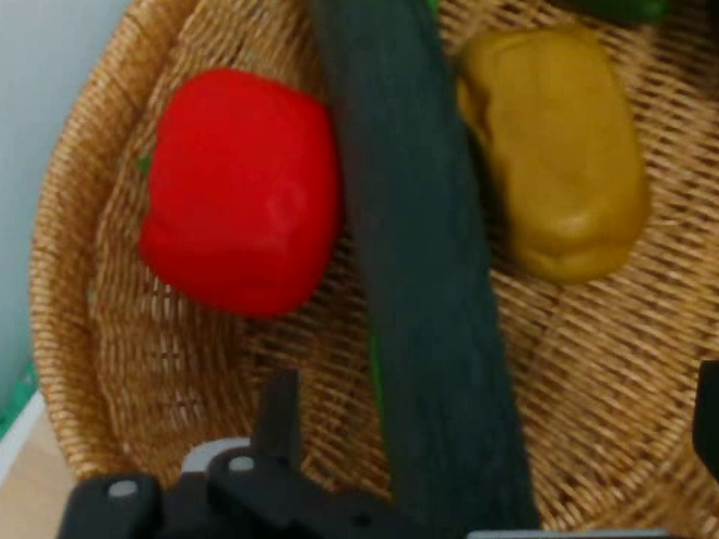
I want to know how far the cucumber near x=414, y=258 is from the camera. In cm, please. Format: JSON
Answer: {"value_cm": 24.5}
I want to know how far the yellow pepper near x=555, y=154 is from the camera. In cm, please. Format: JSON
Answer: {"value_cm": 28.3}
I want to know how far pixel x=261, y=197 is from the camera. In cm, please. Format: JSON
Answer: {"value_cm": 27.5}
